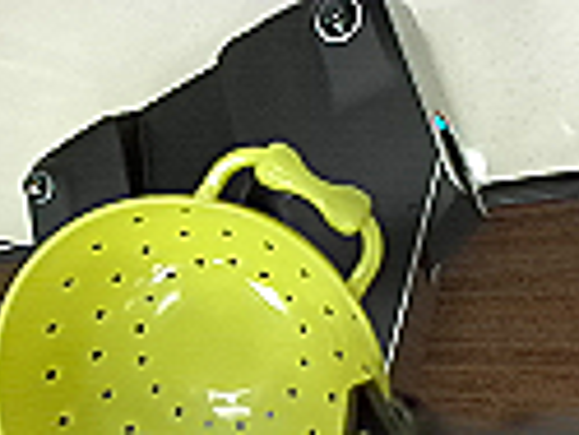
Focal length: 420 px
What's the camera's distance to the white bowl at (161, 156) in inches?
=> not in view
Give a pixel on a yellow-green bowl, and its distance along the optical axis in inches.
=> (173, 326), 6.3 inches
